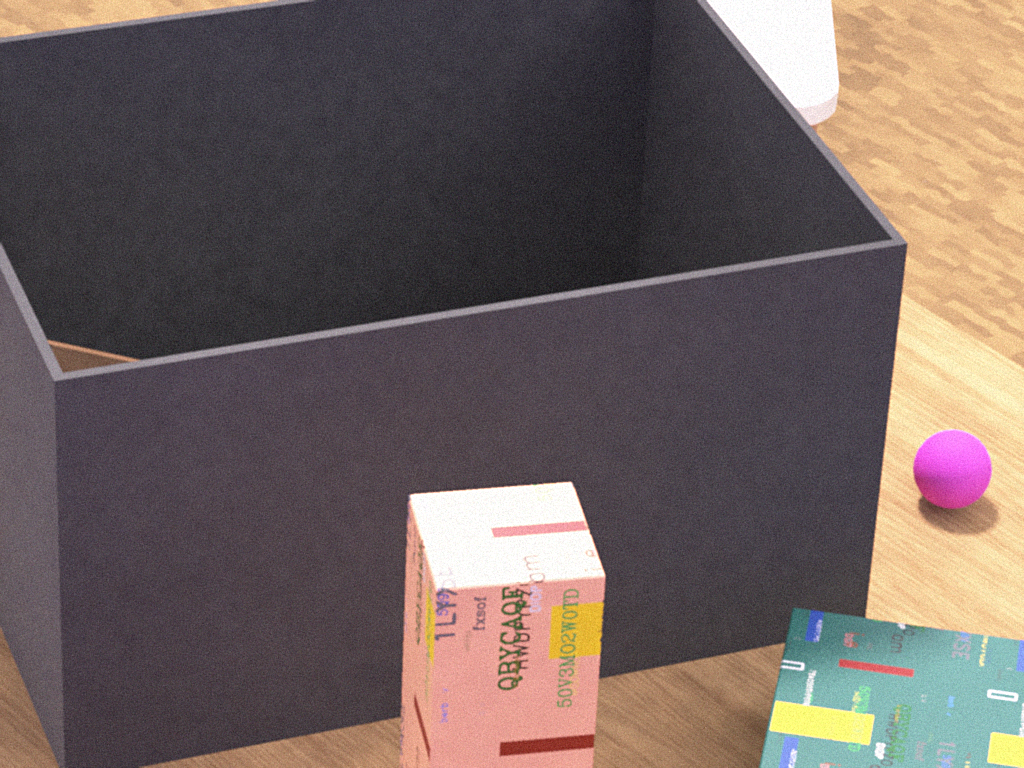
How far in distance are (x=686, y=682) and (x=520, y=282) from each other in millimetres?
313

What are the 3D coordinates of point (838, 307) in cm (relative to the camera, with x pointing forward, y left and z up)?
(183.2, -15.0, 3.5)

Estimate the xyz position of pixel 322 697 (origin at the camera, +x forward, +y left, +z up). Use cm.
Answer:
(185.2, 8.8, -14.5)

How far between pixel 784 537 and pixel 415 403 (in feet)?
0.720

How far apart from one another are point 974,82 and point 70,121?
2.346 metres

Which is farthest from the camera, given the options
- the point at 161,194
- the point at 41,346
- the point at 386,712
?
the point at 161,194

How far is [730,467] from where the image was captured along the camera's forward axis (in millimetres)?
1862

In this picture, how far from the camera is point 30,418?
1767 millimetres

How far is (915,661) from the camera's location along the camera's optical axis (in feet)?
5.997

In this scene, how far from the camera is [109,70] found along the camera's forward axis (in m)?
1.977

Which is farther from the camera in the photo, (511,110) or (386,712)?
(511,110)

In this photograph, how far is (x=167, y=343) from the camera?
6.818 ft

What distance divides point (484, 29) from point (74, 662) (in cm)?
43.5

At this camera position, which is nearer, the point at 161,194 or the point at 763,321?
the point at 763,321

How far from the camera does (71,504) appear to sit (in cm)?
174.2

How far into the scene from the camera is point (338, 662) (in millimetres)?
1844

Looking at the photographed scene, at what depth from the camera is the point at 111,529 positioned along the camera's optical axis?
175.7 centimetres
